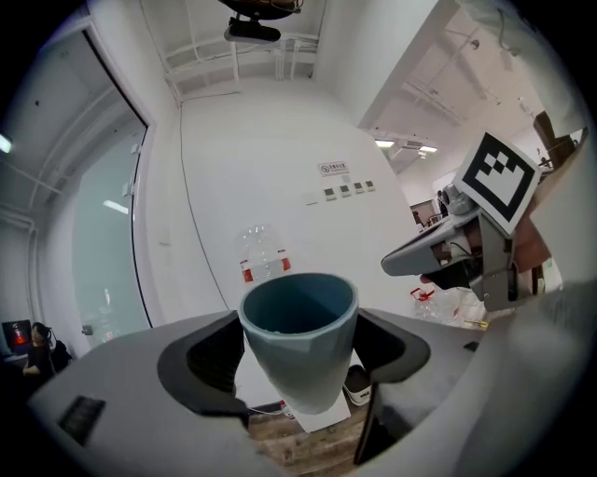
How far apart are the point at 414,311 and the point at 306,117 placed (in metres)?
2.010

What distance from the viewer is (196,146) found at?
912 mm

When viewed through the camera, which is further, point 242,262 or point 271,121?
point 271,121

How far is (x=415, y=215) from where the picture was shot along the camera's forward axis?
416.5cm

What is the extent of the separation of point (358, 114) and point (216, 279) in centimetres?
203.5

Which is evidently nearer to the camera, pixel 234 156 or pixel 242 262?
pixel 242 262

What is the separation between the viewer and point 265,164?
3.230ft

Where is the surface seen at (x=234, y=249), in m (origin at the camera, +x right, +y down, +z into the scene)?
(-0.414, 0.068, 0.853)

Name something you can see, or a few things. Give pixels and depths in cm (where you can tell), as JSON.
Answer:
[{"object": "wall", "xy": [271, 168], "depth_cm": 98.8}, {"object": "bottle", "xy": [259, 251], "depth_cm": 65.6}, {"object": "cup", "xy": [301, 336]}, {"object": "switches", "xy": [345, 190], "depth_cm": 106.6}]

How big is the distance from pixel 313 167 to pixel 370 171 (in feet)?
1.824

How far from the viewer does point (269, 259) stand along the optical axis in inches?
25.71

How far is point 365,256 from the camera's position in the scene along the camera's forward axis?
1.004m

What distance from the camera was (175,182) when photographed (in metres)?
0.838

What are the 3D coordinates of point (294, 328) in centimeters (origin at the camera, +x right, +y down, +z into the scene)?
(-0.4, 7.6, 10.6)

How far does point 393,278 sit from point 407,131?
480.7 centimetres

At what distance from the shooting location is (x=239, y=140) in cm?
98.4

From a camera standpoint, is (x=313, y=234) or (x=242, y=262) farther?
(x=313, y=234)

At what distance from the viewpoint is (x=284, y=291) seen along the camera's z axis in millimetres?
105
